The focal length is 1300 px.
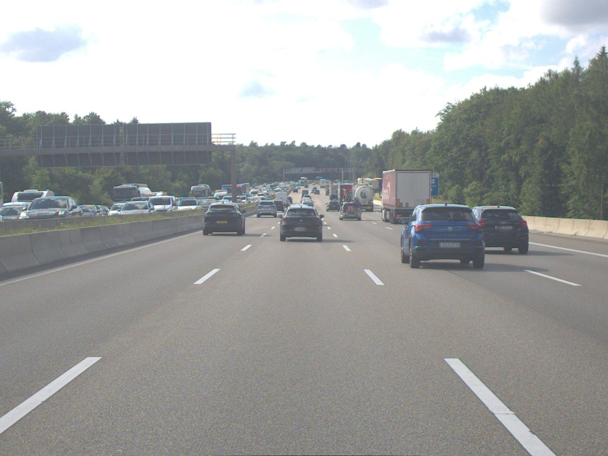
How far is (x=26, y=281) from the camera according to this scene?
82.3 feet

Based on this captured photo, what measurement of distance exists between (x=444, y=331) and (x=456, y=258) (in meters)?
13.9

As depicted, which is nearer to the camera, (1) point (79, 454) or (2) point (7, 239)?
(1) point (79, 454)

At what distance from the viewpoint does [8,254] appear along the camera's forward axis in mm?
27453

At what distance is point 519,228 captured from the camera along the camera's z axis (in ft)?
128

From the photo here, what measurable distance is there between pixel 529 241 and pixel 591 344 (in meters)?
25.0

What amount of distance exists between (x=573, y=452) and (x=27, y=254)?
73.6 ft

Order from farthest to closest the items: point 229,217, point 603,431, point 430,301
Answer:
point 229,217 → point 430,301 → point 603,431

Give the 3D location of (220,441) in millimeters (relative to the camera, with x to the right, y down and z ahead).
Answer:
(-536, 1374, 8436)

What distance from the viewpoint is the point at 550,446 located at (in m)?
8.30

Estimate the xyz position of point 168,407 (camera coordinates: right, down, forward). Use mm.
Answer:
(-1024, 1353, 9881)

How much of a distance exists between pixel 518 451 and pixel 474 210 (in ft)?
72.7

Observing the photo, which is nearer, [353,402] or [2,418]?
[2,418]

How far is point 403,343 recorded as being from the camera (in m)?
14.5

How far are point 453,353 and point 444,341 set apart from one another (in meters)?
1.14

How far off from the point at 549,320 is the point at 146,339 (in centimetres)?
571

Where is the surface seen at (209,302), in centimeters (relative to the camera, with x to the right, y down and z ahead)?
(-148, 115, 2034)

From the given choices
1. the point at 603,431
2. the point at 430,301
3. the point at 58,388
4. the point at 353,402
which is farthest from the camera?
the point at 430,301

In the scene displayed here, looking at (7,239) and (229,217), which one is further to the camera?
(229,217)

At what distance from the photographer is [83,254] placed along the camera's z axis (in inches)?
1379

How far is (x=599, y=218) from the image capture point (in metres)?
59.4

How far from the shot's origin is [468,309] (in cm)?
1901

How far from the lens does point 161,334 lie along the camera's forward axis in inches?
600
